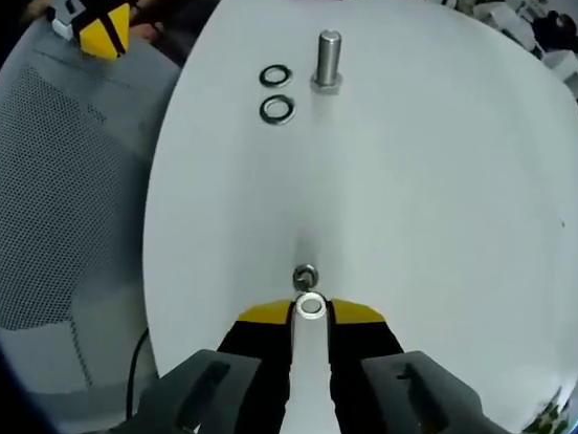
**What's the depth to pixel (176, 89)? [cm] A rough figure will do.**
22 cm

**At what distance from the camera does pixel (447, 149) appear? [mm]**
182 mm

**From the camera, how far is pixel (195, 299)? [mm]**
182 mm

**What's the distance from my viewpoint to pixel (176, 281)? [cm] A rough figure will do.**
19 cm

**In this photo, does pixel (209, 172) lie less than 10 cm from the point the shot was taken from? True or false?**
false

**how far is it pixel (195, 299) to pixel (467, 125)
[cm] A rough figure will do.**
35 cm

